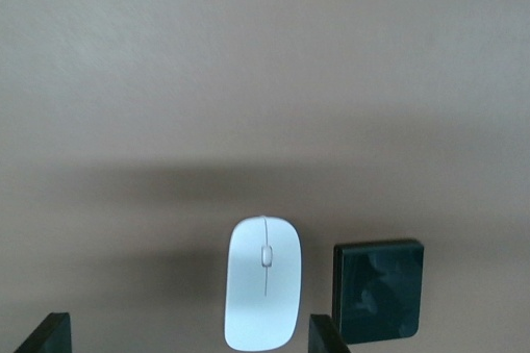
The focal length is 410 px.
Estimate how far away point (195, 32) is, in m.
0.292
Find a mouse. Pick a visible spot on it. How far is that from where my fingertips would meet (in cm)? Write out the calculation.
Where the fingertips would meet: pixel (190, 323), depth ≈ 16.4 cm
Mouse: pixel (265, 247), depth ≈ 30.9 cm
Ahead = object depth - fingertip depth = 30.9 - 16.4 = 14.5 cm
Right of the fingertips ≈ 4.8 cm
Down from the fingertips ≈ -0.4 cm
Straight-line distance = sqrt(ahead^2 + right^2 + down^2) = sqrt(14.5^2 + 4.8^2 + (-0.4)^2) = 15.3 cm
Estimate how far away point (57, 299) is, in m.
0.311
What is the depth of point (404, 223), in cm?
34.4
